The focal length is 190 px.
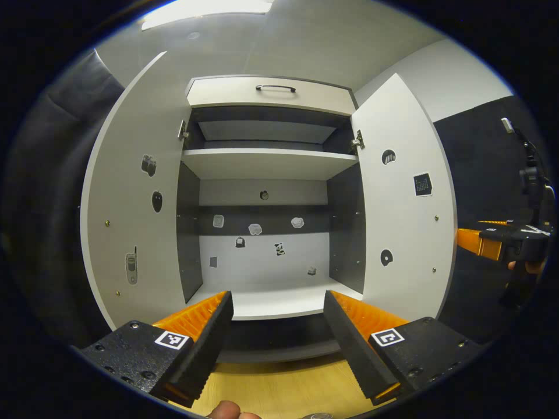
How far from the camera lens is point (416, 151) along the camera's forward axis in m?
0.255

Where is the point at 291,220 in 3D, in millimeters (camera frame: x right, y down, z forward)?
(42, 43, 651)

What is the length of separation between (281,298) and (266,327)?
0.187 meters

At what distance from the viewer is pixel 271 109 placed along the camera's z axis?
0.436m

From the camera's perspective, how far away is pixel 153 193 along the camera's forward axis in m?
0.259

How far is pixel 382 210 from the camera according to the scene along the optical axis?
360 mm

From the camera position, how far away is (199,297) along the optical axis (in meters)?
0.436

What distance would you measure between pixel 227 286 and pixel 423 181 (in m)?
0.636

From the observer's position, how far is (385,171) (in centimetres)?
35.0

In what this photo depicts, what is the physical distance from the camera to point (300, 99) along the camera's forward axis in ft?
1.386

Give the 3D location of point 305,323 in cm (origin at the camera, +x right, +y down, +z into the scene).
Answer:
(9.1, 44.5, 52.2)

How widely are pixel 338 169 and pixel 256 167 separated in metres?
0.250

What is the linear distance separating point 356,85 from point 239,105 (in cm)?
145.1

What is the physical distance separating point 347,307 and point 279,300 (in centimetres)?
39.6

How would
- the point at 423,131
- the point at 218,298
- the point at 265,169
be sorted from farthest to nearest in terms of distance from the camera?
the point at 265,169 → the point at 423,131 → the point at 218,298

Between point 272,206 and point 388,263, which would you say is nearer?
point 388,263

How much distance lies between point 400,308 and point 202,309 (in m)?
0.355

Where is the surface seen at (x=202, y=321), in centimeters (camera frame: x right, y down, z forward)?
(-4.8, 7.9, 8.9)

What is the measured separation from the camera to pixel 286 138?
2.123 ft

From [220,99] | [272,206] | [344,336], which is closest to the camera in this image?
[344,336]

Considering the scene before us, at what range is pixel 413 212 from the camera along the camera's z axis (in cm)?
27.2

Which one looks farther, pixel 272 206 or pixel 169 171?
pixel 272 206

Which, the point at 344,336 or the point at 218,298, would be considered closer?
the point at 344,336
